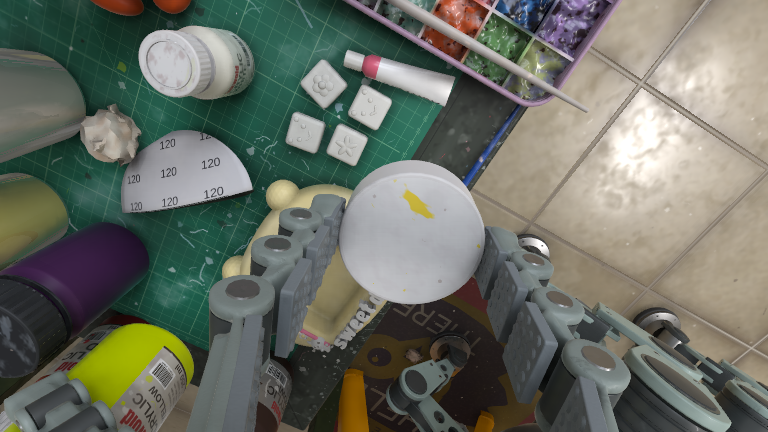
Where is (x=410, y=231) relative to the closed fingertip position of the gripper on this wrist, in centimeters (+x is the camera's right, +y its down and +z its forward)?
(0.0, -0.8, 0.5)

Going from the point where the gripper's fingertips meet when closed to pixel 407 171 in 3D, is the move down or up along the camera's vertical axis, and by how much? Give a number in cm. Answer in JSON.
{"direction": "up", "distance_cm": 3.2}

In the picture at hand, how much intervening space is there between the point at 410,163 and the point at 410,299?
0.06 m

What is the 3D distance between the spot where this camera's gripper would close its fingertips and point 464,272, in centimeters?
2.7

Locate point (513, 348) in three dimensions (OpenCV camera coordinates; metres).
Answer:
(0.039, 0.039, 0.112)

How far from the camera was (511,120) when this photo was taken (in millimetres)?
265

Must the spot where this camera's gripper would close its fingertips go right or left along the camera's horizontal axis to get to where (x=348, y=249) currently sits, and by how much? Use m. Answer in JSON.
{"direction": "left", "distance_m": 0.025}

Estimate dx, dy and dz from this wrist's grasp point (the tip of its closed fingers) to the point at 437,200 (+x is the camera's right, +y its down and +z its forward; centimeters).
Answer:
(1.0, -2.1, -0.1)

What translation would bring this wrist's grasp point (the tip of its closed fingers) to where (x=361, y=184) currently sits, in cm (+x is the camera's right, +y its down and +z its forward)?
(-2.0, -2.8, 1.0)

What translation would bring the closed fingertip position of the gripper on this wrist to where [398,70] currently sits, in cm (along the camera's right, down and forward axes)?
(-0.1, -11.0, 9.8)

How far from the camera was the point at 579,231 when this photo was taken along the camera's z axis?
29.51 inches

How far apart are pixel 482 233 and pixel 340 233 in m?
0.06

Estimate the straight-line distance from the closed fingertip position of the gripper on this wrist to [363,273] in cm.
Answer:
2.6

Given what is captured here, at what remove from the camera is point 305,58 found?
0.26m

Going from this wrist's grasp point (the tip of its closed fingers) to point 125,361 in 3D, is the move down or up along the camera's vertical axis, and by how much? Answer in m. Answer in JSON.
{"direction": "down", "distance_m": 0.070}

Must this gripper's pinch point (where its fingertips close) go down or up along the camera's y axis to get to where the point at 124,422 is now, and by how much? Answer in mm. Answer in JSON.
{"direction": "down", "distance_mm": 94}

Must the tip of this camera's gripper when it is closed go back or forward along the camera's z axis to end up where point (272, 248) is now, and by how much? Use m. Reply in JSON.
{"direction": "back", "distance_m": 0.040}

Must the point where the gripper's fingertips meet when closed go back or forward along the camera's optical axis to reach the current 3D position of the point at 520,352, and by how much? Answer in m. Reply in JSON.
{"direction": "back", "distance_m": 0.041}

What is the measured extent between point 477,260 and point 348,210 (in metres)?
0.06

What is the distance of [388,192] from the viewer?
0.483 feet
